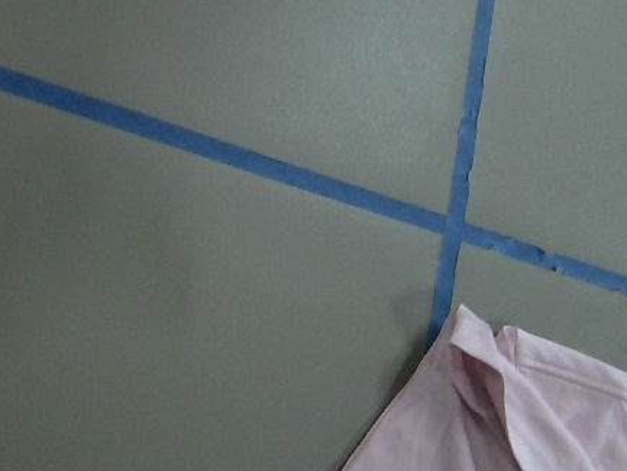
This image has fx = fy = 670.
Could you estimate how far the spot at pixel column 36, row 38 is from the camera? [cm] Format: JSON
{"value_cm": 26.8}
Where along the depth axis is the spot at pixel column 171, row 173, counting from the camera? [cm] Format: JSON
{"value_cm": 27.9}
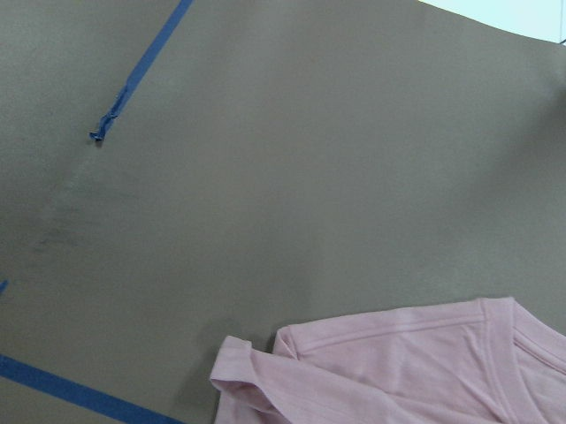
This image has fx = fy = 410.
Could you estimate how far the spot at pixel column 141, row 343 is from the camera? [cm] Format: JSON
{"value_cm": 23.9}
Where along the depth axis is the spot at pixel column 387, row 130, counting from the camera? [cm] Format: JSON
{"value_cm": 32.5}
